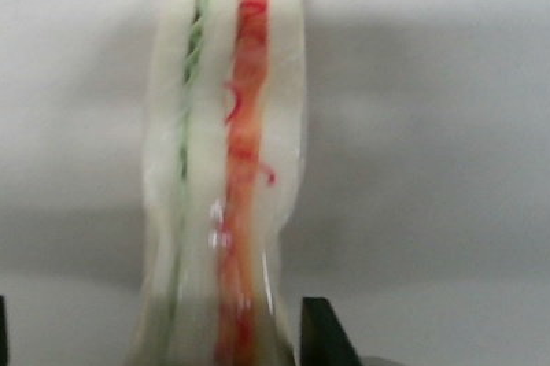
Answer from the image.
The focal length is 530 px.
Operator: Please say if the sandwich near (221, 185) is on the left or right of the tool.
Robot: right
